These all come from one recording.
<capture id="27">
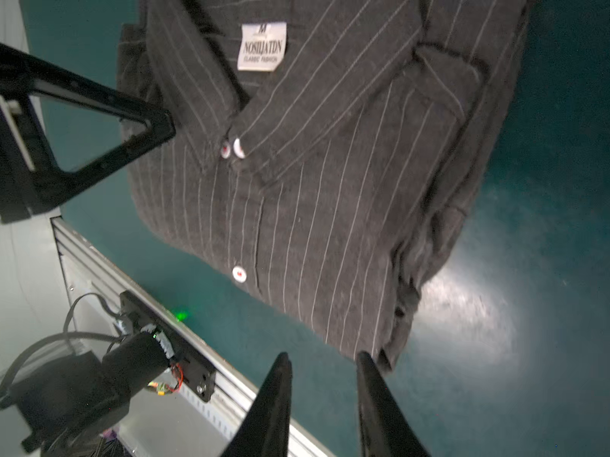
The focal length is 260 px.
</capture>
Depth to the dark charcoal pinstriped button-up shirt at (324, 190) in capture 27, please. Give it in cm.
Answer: 14.6 cm
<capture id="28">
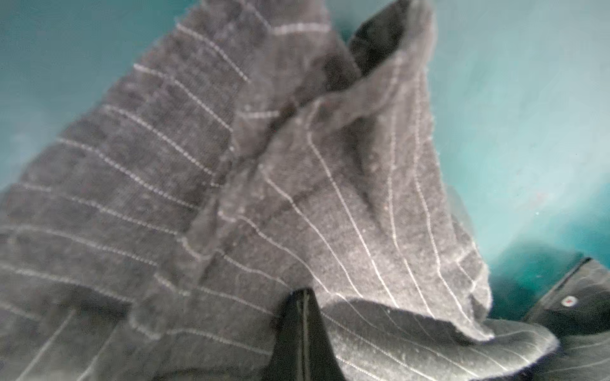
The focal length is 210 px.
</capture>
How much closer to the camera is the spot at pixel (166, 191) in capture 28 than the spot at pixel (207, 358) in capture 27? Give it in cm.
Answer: 28.7 cm
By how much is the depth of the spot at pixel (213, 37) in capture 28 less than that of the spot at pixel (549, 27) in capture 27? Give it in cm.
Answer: 5.4 cm
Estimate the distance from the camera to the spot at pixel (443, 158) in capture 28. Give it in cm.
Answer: 8.6 cm
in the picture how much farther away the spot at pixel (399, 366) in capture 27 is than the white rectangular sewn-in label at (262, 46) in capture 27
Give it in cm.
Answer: 5.9 cm
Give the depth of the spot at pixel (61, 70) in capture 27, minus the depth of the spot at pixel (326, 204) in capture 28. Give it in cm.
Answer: 4.4 cm
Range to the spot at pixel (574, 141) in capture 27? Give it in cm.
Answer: 11.6 cm
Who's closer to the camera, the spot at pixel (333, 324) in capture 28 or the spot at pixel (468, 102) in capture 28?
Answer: the spot at pixel (468, 102) in capture 28
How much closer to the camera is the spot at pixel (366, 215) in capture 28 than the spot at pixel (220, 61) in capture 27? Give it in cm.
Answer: 7.2 cm
